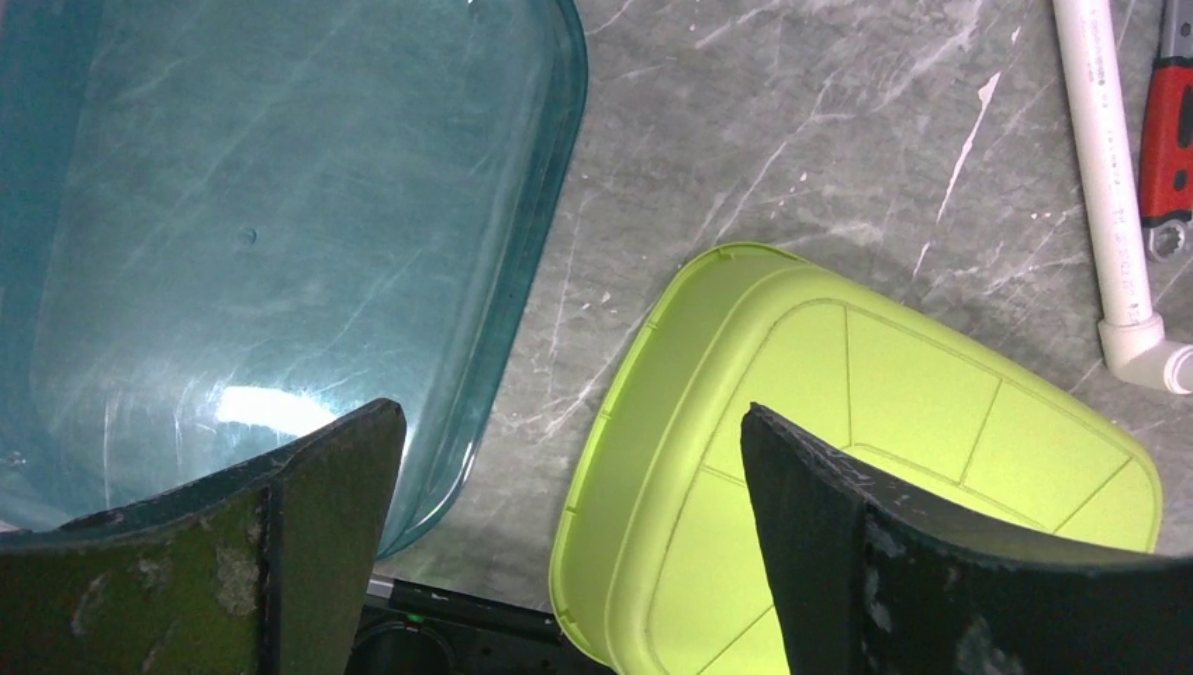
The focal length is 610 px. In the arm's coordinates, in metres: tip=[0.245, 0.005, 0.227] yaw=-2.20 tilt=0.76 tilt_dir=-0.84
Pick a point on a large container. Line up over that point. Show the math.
Large container: at (768, 333)
Where the gripper would land: (513, 316)
Gap right in the picture ≈ 0.121 m
Gap up in the picture ≈ -0.002 m
Picture right, in the arm's axes = (cos(yaw), sin(yaw)) = (cos(-2.20), sin(-2.20)) = (-0.589, -0.808)
Picture up, in the arm's axes = (-sin(yaw), cos(yaw)) = (0.808, -0.589)
Move = gap right × picture right + gap up × picture up = 0.121 × (-0.589, -0.808) + (-0.002) × (0.808, -0.589) = (-0.073, -0.097) m
Target = tip + move = (0.245, 0.005) + (-0.073, -0.097) = (0.172, -0.092) m
Length of the move = √((-0.073)² + (-0.097)²) = 0.121 m
Lined up to begin with (within 0.02 m)? 0.121 ≥ 0.02, so no
